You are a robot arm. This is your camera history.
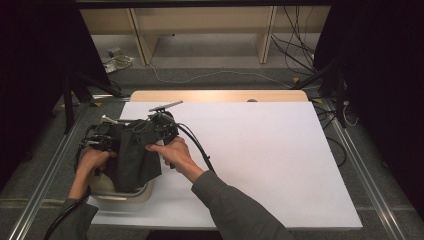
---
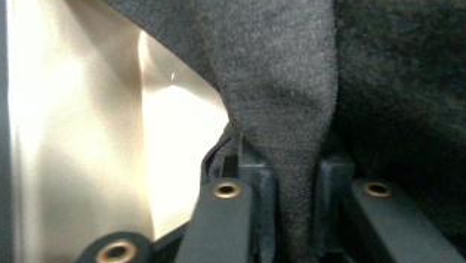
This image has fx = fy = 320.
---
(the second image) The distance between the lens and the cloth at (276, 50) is 65 mm.
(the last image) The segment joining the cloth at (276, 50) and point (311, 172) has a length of 31 mm.
